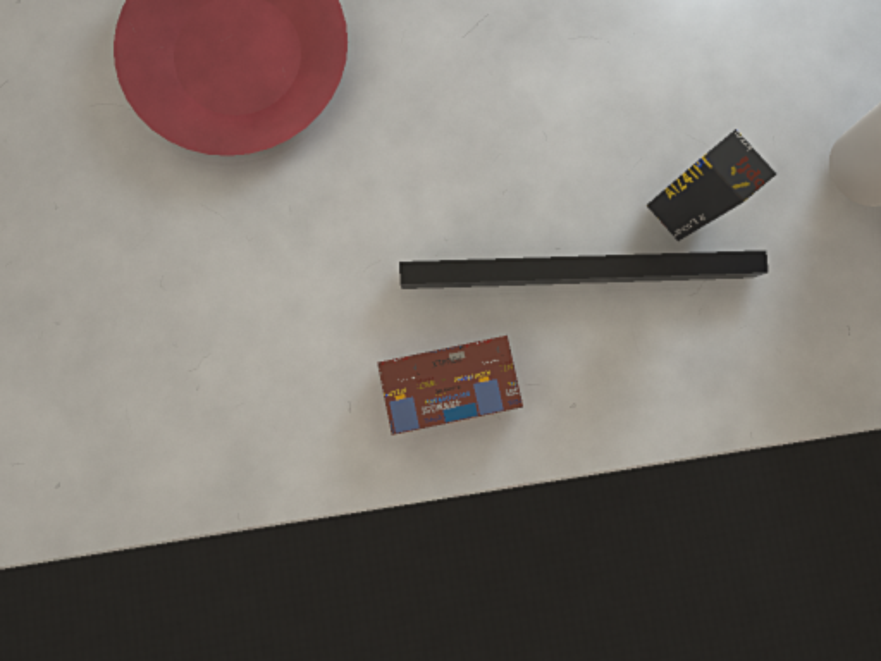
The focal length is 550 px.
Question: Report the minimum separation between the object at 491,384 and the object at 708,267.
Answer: roughly 0.03m

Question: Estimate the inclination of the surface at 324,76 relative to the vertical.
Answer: roughly 73 degrees

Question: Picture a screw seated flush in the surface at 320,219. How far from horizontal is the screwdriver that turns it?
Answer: roughly 90 degrees

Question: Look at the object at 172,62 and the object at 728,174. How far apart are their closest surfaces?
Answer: roughly 0.22m

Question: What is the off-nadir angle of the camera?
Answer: roughly 6 degrees

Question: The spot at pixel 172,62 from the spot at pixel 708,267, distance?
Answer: roughly 0.38m

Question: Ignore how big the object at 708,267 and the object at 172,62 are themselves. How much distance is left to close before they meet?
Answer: roughly 0.11m

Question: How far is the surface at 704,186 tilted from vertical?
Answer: roughly 0 degrees

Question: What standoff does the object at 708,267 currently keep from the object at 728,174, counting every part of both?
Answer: roughly 0.01m

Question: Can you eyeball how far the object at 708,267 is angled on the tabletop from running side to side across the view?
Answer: roughly 2 degrees

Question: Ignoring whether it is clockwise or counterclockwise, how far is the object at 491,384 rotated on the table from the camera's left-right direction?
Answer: roughly 12 degrees

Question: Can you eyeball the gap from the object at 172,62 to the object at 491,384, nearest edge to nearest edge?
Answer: roughly 0.16m

